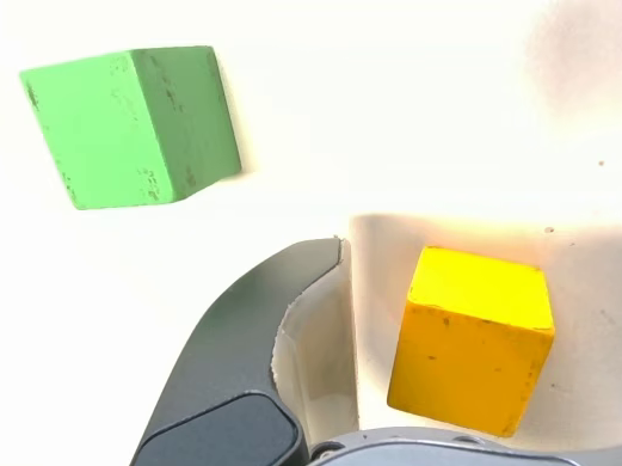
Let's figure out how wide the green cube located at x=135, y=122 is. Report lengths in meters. 0.055 m
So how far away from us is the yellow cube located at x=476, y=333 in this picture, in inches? 4.6 in
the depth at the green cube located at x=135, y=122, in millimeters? 124 mm
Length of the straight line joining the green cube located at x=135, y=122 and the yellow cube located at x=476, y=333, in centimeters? 10.6 cm
